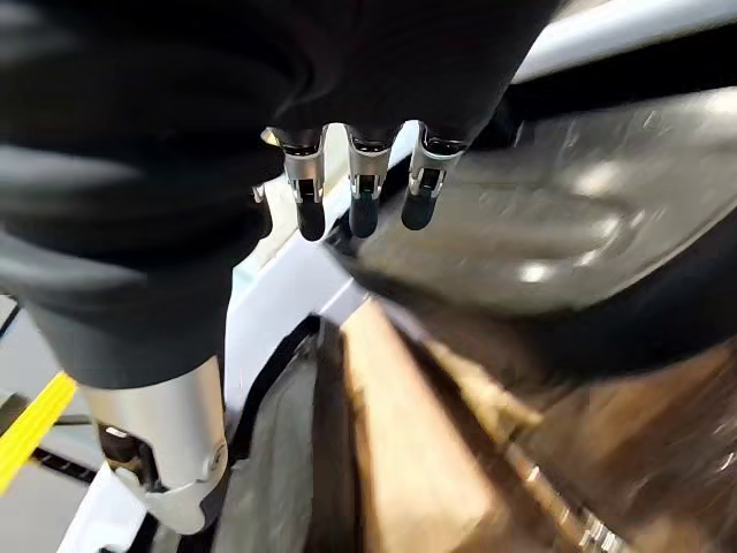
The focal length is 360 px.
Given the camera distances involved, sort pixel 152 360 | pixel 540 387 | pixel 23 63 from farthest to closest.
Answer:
1. pixel 540 387
2. pixel 152 360
3. pixel 23 63

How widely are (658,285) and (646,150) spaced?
8.6cm

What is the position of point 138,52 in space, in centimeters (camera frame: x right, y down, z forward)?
(-2.3, -2.6, 3.9)

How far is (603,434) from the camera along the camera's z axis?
0.460ft

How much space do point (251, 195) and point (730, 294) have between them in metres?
0.15

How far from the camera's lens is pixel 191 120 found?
4.8 centimetres

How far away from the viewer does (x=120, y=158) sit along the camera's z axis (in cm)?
4.5

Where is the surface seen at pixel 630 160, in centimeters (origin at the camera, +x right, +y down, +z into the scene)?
(12.5, -6.0, 16.3)

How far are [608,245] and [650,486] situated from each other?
0.284 feet

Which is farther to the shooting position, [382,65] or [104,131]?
[382,65]

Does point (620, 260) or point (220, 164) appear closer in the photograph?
point (220, 164)

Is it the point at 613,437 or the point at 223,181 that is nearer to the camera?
the point at 223,181

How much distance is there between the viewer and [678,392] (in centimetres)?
13.2

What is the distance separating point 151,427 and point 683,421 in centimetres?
16.7

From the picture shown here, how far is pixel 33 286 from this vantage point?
0.05 m

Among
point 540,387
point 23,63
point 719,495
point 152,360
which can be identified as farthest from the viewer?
point 540,387

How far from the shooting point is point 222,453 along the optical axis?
0.08 meters

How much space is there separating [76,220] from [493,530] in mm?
164

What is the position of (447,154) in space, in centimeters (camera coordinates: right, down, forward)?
(3.2, -4.6, 12.1)

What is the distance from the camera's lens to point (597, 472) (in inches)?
5.31

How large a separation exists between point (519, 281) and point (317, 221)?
0.09 metres

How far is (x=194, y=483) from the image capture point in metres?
0.08

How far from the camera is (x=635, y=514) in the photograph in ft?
0.39
